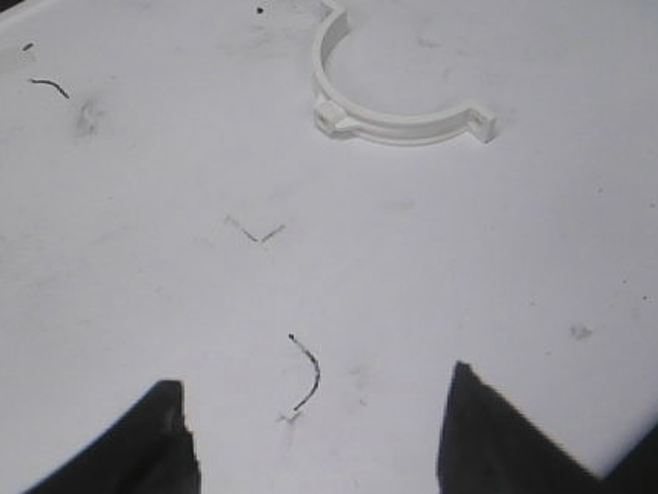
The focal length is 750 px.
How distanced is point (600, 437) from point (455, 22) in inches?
11.70

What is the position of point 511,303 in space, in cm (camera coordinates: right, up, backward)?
(9.6, -3.0, -39.9)

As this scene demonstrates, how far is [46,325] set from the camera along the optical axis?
40.2 cm

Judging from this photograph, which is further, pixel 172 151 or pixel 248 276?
pixel 172 151

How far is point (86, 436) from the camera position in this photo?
0.367 m

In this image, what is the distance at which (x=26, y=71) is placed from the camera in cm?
50.8

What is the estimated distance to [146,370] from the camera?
1.264 ft

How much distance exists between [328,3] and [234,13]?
67mm

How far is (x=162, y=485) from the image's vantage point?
99mm

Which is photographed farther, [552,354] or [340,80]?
[340,80]

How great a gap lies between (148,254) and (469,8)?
11.11 inches

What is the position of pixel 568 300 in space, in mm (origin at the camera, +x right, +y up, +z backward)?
(126, -28, -399)

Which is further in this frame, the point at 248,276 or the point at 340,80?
the point at 340,80

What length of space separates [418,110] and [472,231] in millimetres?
97

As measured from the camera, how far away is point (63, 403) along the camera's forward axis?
376 mm

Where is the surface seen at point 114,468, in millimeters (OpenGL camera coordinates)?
(-25, -26, -89)

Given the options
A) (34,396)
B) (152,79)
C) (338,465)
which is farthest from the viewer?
(152,79)

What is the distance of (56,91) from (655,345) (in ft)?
1.287

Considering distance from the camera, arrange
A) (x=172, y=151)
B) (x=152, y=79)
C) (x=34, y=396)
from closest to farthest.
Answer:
(x=34, y=396), (x=172, y=151), (x=152, y=79)

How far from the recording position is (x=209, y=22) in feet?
1.741

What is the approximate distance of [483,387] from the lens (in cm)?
11.2

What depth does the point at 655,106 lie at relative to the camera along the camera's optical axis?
472mm
